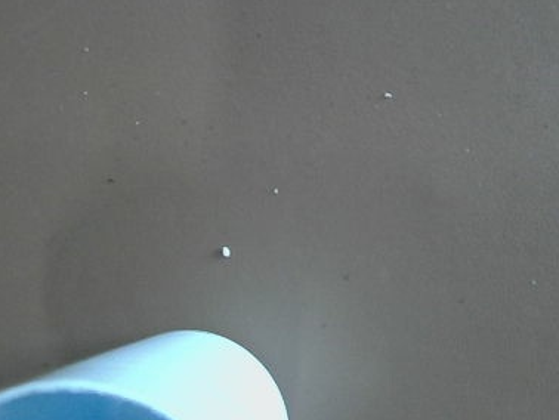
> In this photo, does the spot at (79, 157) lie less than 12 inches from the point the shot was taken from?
Yes.
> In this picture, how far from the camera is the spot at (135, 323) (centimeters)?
Approximately 21.0 centimeters.
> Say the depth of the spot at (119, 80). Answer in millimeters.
Approximately 204 millimeters.
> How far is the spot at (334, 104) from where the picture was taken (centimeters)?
Approximately 19.7 centimeters.
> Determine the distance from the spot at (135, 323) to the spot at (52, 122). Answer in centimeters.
Approximately 6.6 centimeters.
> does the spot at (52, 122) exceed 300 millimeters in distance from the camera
No.
